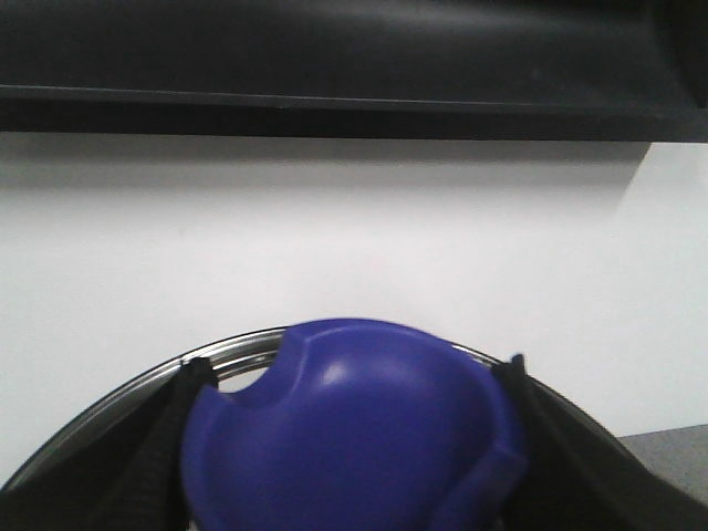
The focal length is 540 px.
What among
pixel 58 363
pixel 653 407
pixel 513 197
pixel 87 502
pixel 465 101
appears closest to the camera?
pixel 87 502

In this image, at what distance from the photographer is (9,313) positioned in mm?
355

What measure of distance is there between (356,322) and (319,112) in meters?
0.21

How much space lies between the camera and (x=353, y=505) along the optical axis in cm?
9.6

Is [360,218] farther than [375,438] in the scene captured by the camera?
Yes

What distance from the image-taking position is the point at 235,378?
0.21m

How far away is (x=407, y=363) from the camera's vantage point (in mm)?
115

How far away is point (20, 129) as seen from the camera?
10.77 inches

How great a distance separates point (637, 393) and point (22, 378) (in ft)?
1.68

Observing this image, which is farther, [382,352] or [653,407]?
[653,407]

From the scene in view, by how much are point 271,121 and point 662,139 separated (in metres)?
0.27

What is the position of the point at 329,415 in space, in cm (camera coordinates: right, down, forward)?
(-0.5, 3.3, 10.6)

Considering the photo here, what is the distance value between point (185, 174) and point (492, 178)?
0.732ft

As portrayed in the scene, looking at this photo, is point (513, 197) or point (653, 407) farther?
point (653, 407)

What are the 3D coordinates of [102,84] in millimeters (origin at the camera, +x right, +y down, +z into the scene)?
(-126, -79, 274)

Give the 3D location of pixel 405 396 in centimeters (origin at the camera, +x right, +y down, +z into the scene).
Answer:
(1.0, 3.1, 11.1)

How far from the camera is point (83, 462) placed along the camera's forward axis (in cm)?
7.2

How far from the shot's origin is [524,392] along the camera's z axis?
99 millimetres

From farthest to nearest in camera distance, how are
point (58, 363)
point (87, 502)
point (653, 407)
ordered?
point (653, 407) → point (58, 363) → point (87, 502)

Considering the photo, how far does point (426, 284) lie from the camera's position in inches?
16.82

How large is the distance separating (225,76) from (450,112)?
130 mm

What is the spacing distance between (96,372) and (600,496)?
0.38 metres

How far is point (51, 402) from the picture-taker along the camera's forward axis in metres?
0.38
